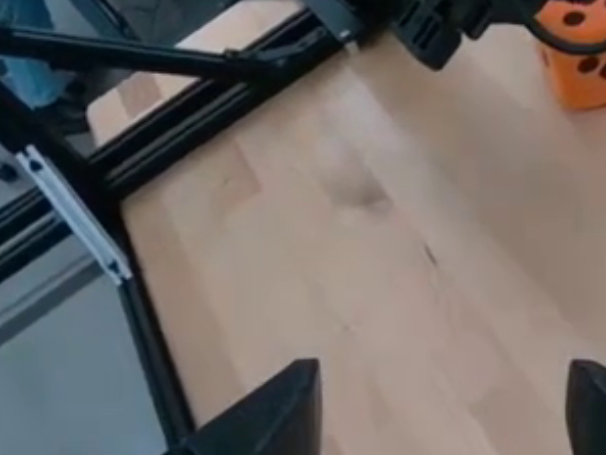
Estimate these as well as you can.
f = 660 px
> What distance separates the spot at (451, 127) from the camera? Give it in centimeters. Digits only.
59.1
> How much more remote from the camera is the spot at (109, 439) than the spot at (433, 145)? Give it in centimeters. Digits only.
106.4
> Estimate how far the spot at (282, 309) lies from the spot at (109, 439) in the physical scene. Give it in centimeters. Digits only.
125.9
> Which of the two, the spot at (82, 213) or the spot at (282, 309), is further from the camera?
spot at (82, 213)
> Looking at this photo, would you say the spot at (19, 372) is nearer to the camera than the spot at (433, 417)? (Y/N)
N
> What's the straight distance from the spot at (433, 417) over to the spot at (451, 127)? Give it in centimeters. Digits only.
26.6
